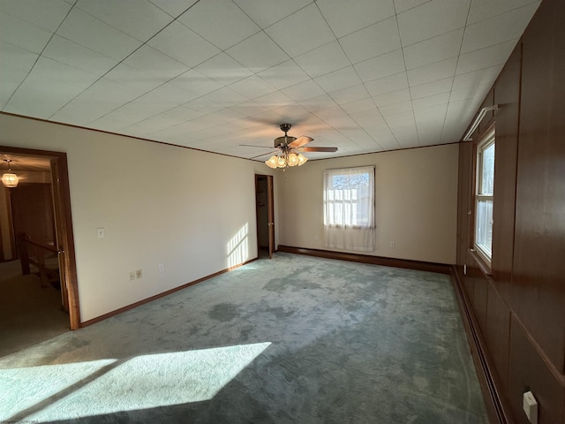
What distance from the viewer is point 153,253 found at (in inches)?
138

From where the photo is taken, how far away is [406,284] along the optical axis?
12.5ft

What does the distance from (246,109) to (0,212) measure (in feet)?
25.4

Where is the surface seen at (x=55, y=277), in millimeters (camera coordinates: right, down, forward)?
(-4043, 1170, 4184)

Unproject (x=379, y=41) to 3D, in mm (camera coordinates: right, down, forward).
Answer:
(572, -1011, 1392)

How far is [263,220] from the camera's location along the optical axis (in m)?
6.78

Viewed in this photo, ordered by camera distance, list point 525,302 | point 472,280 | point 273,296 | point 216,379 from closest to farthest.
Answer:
point 525,302, point 216,379, point 472,280, point 273,296

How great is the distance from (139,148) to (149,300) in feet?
7.19

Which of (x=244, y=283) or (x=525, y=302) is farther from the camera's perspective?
(x=244, y=283)

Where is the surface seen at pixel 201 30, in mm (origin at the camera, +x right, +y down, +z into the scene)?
(-434, -974, 1263)

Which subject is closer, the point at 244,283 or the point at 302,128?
the point at 302,128

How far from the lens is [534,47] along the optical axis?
119 cm

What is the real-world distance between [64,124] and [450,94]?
4009 mm

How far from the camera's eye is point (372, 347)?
89.5 inches

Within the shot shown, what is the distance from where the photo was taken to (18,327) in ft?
9.05

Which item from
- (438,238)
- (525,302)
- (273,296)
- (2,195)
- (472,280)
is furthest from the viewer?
(2,195)

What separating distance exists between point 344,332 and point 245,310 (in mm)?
1279

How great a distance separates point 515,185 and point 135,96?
287 centimetres

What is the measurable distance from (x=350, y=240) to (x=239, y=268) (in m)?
2.54

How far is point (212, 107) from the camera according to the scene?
2287 mm

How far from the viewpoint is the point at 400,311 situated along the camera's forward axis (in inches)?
116

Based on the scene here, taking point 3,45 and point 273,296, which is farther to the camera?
point 273,296

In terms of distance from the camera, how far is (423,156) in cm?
445
